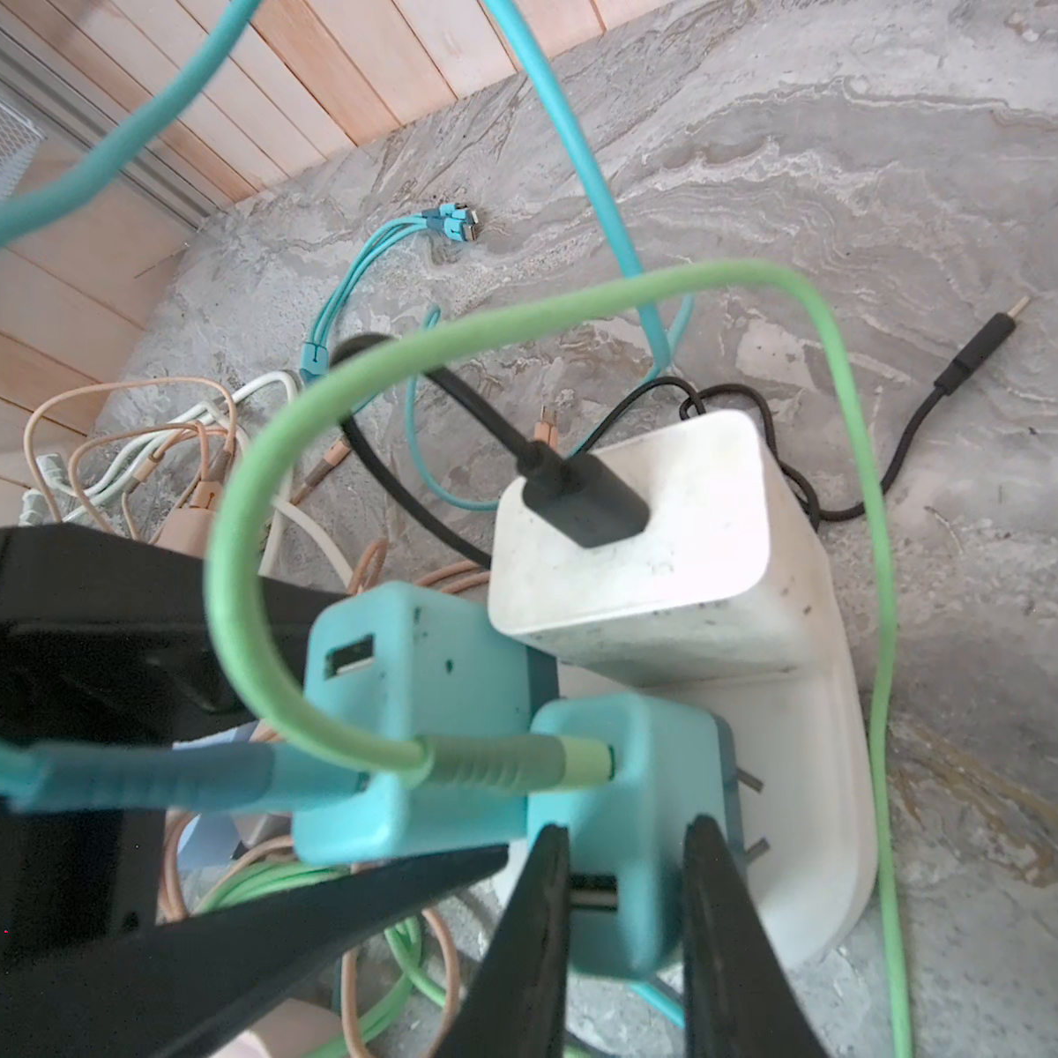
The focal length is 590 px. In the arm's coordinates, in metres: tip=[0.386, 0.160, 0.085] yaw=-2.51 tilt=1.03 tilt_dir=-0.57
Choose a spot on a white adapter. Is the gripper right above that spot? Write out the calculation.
White adapter: at (696, 611)
Spot straight below the gripper: (604, 854)
Error right in the picture ~ 0.022 m
Error up in the picture ~ 0.031 m
Picture right, in the arm's axes = (cos(yaw), sin(yaw)) = (cos(-2.51), sin(-2.51)) = (-0.807, -0.590)
Picture up, in the arm's axes = (-sin(yaw), cos(yaw)) = (0.590, -0.807)
Move = error right * picture right + error up * picture up = 0.022 * (-0.807, -0.590) + 0.031 * (0.590, -0.807) = (0.001, -0.038) m
Goal = tip + move = (0.386, 0.160) + (0.001, -0.038) = (0.387, 0.122) m
Length of the move = sqrt(0.001**2 + (-0.038)**2) = 0.038 m
Lined up (within 0.02 m)? 0.038 >= 0.02, so no
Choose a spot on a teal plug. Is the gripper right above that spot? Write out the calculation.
Teal plug: at (627, 821)
Spot straight below the gripper: (604, 854)
Error right in the picture ~ 0.007 m
Error up in the picture ~ 0.004 m
Picture right, in the arm's axes = (cos(yaw), sin(yaw)) = (cos(-2.51), sin(-2.51)) = (-0.807, -0.590)
Picture up, in the arm's axes = (-sin(yaw), cos(yaw)) = (0.590, -0.807)
Move = error right * picture right + error up * picture up = 0.007 * (-0.807, -0.590) + 0.004 * (0.590, -0.807) = (-0.003, -0.007) m
Goal = tip + move = (0.386, 0.160) + (-0.003, -0.007) = (0.383, 0.153) m
Length of the move = sqrt((-0.003)**2 + (-0.007)**2) = 0.008 m
Lined up (within 0.02 m)? 0.008 < 0.02, so yes
